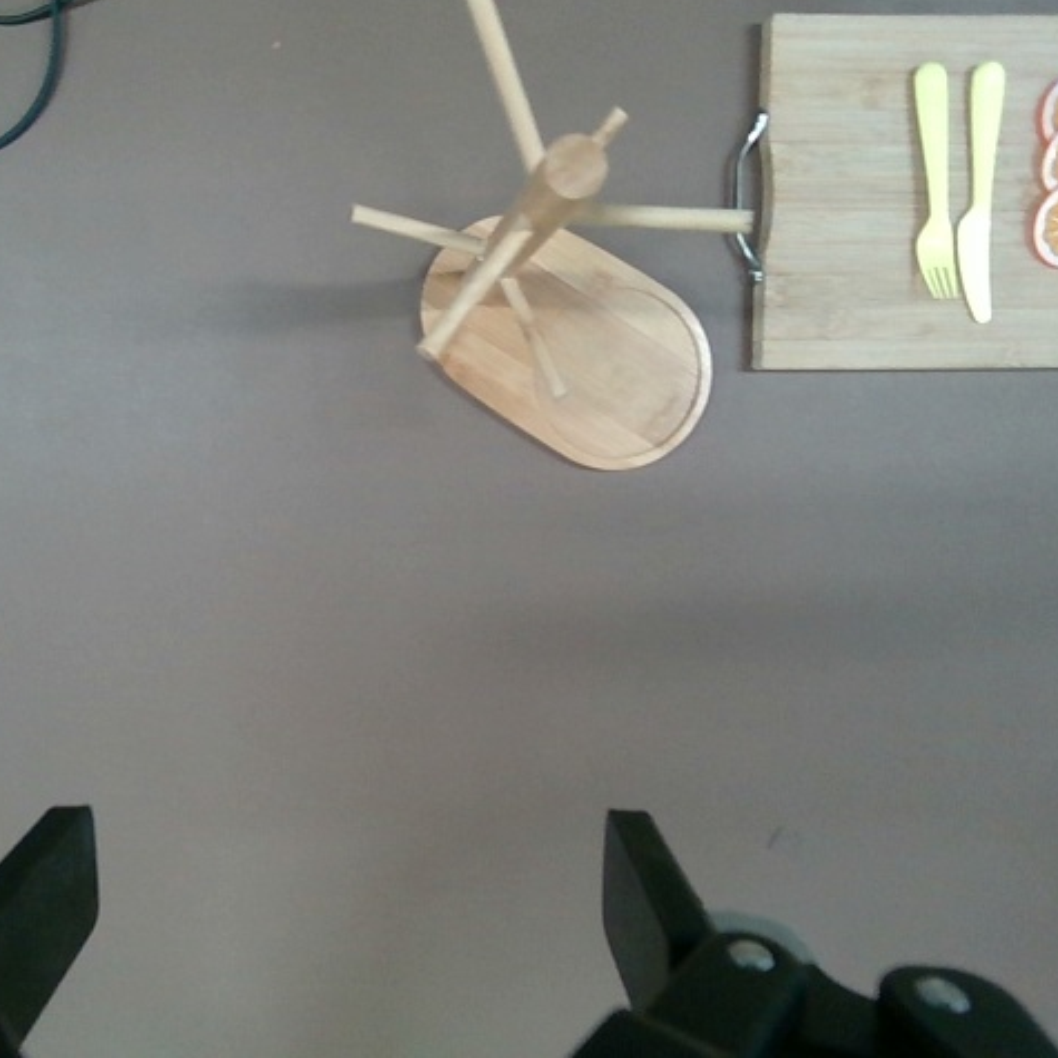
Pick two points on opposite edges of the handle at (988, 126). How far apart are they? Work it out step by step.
Real size: about 8.9 cm
Edges: (988, 63), (988, 199)
Apparent size = 199 - 63 = 136 px
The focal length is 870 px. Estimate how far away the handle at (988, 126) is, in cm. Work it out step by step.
Depth = focal length * real size / apparent size = 870 * 8.9 / 136 = 56.9 cm
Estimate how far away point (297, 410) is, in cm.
61.6
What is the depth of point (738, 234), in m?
0.61
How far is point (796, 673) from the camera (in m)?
0.66
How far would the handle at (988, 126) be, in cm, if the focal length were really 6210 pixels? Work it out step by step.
Depth = focal length * real size / apparent size = 6210 * 8.9 / 136 = 406.4 cm
